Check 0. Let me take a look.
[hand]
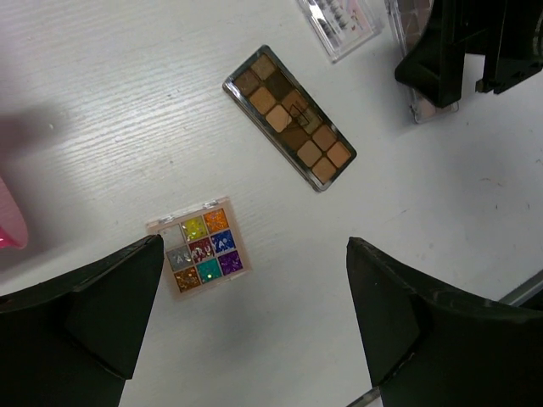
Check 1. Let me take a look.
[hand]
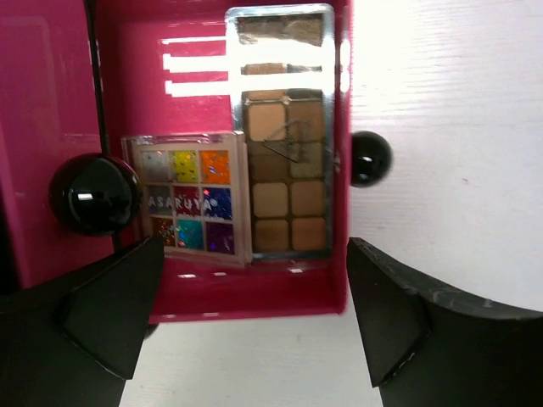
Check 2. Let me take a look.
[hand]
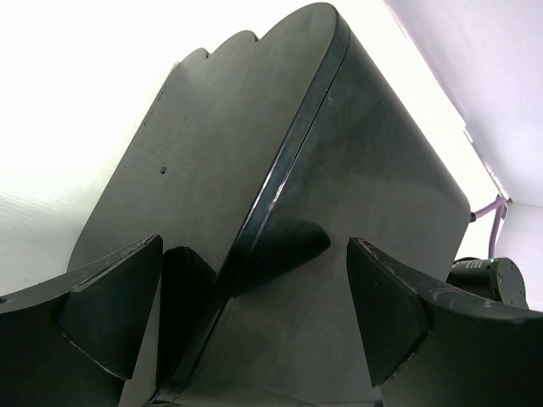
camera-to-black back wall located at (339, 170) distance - 14.3 centimetres
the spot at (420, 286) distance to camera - 8.8 centimetres
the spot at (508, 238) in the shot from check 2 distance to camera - 88.7 centimetres
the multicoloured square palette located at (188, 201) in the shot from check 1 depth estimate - 18.1 centimetres
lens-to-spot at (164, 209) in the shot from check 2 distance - 16.6 centimetres
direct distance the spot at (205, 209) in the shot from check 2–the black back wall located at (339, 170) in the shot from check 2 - 5.9 centimetres
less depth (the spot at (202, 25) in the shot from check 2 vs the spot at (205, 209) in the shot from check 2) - The spot at (205, 209) in the shot from check 2
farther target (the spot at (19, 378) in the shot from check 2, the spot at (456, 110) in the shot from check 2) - The spot at (456, 110) in the shot from check 2
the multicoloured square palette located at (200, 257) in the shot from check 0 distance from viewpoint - 28.0 centimetres
